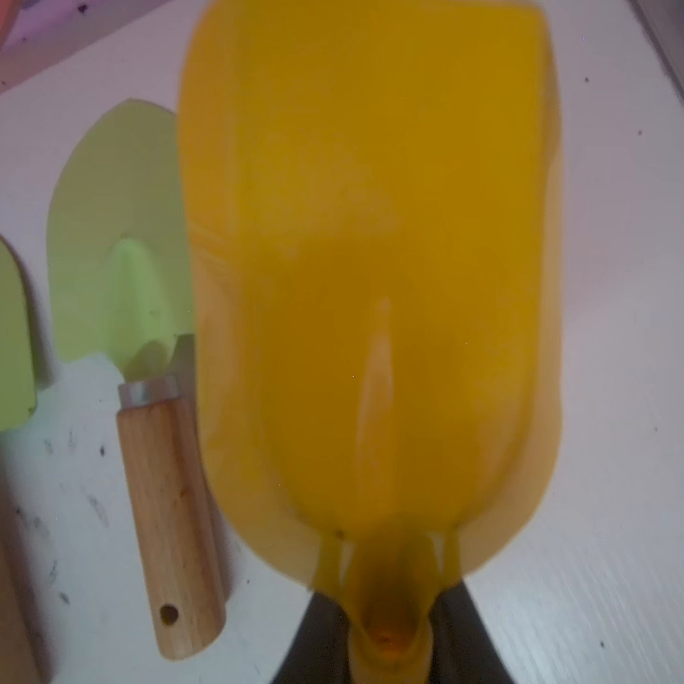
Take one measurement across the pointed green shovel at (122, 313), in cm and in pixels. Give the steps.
Real size ≈ 17.8 cm
Edges: (103, 116), (154, 631)
Apparent size = √((154 − 103)² + (631 − 116)²) = 518 px
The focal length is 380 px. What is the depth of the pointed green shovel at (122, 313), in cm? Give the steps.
Distance from the camera = focal length × real size / apparent size = 380 × 17.8 / 518 = 13.1 cm
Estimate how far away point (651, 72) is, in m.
0.154
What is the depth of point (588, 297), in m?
0.149
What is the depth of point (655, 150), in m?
0.152
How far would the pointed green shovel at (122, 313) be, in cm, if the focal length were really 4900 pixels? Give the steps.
Distance from the camera = focal length × real size / apparent size = 4900 × 17.8 / 518 = 168.4 cm
